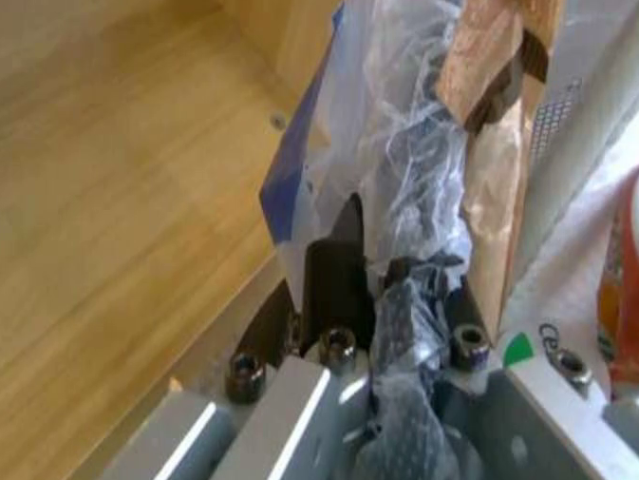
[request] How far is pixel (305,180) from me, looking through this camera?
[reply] Close to 0.167 m.
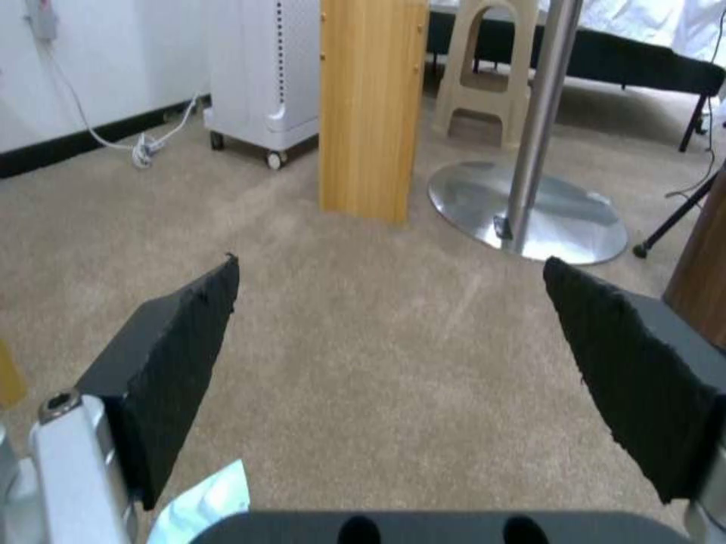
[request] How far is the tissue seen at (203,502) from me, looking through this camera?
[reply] Close to 0.379 m.
